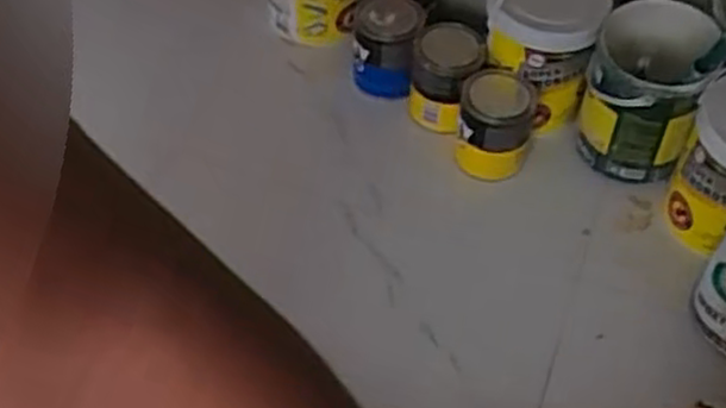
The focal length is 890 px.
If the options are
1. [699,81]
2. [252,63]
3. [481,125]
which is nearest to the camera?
[699,81]

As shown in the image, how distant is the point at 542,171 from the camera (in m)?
1.272

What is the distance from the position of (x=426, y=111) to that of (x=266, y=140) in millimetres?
251

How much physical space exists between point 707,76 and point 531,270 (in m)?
0.340

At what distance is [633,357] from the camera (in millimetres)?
1095

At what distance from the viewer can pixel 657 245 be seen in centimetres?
119.0

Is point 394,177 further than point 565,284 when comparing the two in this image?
Yes

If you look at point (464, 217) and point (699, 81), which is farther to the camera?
point (464, 217)

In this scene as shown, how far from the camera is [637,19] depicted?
1207 mm

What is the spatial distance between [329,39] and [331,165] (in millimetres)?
234

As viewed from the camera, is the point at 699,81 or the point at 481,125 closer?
the point at 699,81

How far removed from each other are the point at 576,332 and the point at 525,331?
67 millimetres

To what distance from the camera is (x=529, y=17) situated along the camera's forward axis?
1179mm

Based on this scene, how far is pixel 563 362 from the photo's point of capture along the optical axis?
110.5 centimetres

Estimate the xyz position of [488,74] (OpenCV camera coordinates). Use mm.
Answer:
(178, -182, 1245)

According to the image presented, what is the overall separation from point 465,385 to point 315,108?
1.748 ft

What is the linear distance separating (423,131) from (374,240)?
20.4cm

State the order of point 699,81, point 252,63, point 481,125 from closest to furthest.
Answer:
point 699,81, point 481,125, point 252,63

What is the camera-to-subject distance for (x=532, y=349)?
111.8 cm

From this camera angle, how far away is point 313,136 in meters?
1.374

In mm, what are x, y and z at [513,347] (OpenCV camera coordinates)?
(193, 184, 1118)

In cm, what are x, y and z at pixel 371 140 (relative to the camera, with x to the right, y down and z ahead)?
(1.6, -9.5, 135.2)

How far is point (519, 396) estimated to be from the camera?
1077mm
